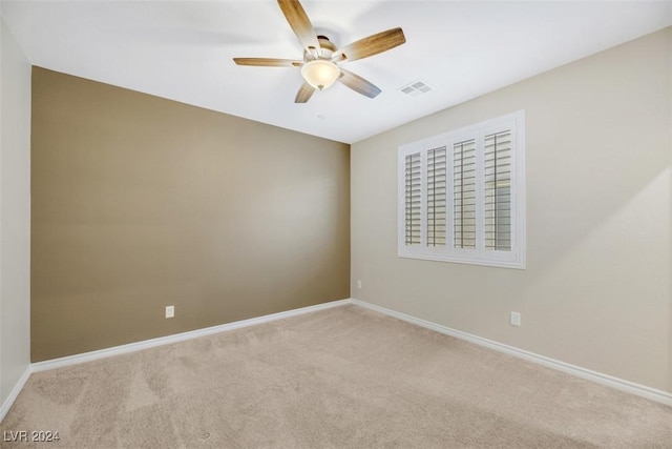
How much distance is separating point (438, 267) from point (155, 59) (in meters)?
3.53

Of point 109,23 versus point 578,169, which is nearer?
point 109,23

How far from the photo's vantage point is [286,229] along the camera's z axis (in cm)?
402

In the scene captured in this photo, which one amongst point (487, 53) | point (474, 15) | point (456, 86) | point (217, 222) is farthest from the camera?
point (217, 222)

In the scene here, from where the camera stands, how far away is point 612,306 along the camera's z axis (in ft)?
7.35

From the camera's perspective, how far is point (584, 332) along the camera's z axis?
7.77 feet

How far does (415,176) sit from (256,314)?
277 cm

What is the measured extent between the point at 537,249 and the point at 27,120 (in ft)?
15.1

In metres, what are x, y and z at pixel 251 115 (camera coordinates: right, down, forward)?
(-1.06, -1.37, 3.55)

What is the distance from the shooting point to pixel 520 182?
274 cm

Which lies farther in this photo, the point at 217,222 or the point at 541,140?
the point at 217,222

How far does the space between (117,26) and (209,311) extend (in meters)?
2.77

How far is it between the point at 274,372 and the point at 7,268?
2.09m

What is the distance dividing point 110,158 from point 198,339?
82.3 inches

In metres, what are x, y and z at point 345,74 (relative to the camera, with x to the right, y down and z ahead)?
(0.08, -1.16, 2.20)

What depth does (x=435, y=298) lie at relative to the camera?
11.4 ft

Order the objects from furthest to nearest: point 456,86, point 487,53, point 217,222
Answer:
1. point 217,222
2. point 456,86
3. point 487,53

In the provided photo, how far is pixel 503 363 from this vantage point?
2.62 m

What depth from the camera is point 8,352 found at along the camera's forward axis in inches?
79.2

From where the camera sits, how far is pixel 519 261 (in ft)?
8.99

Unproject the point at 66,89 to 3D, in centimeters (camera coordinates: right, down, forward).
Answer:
(-247, -123, 260)

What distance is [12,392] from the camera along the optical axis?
6.65 feet

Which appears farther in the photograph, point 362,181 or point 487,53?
point 362,181
